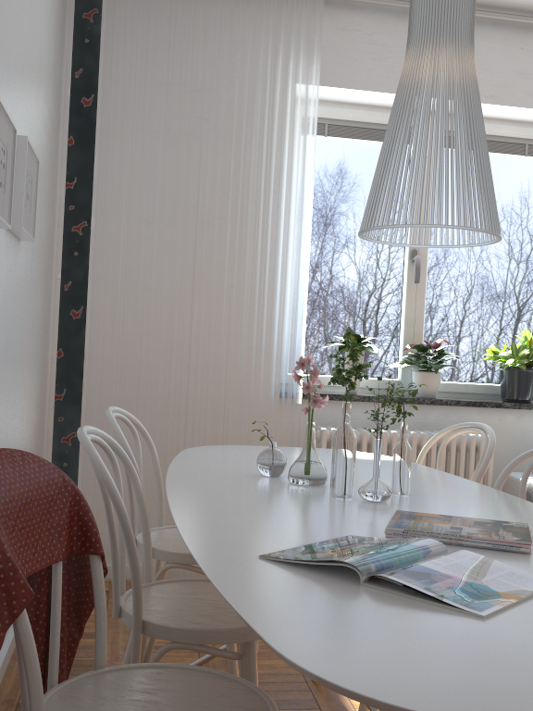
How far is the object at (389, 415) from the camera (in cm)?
212.5
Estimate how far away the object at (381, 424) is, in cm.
197.7
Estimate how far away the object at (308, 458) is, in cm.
219.0
